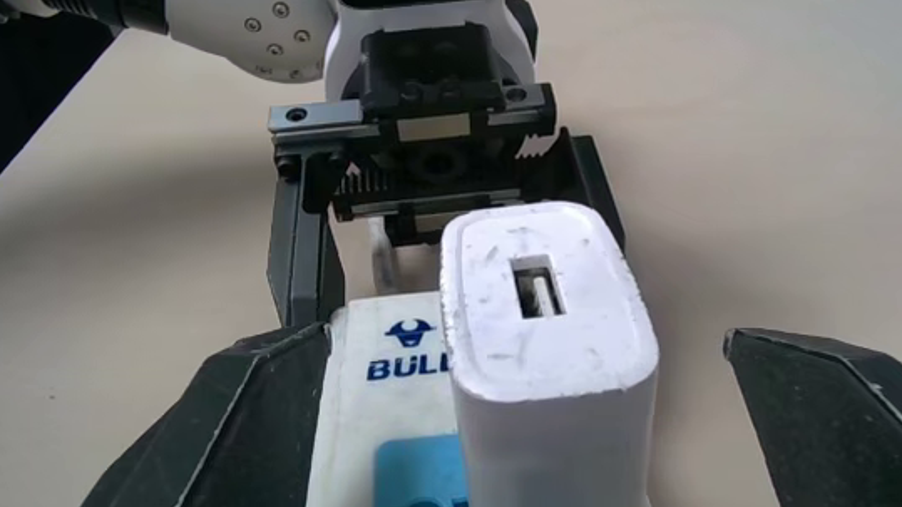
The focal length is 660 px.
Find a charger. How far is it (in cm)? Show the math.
Position in the image: (549, 384)
Opposite edges: (456, 426), (654, 400)
Apparent size = sqrt((654 - 456)^2 + (426 - 400)^2) = 200 px
Actual size: about 2.4 cm
Depth = focal length * actual size / apparent size = 660 * 2.4 / 200 = 7.9 cm
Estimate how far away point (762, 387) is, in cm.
9.5
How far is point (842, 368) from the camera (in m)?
0.075
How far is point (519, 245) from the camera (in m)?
0.093
